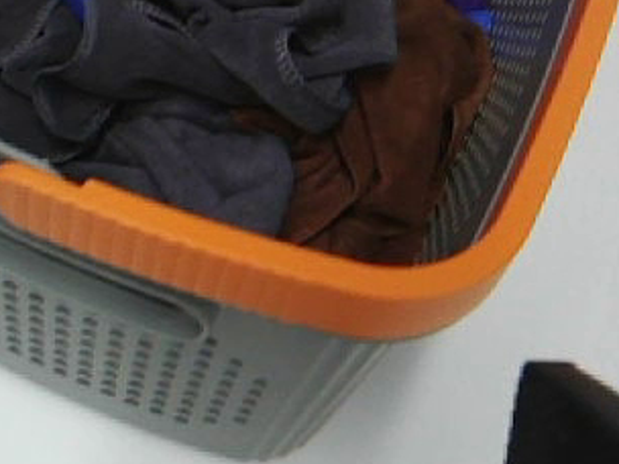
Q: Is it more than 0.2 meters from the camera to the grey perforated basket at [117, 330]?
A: yes
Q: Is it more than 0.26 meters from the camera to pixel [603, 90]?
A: yes
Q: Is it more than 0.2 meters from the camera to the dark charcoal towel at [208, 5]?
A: yes
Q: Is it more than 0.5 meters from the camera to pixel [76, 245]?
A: no
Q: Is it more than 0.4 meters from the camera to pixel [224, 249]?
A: no
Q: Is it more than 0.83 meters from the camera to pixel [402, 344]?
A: no
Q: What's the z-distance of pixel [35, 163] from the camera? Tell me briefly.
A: Judging by eye, pixel [35, 163] is 0.260 meters from the camera.
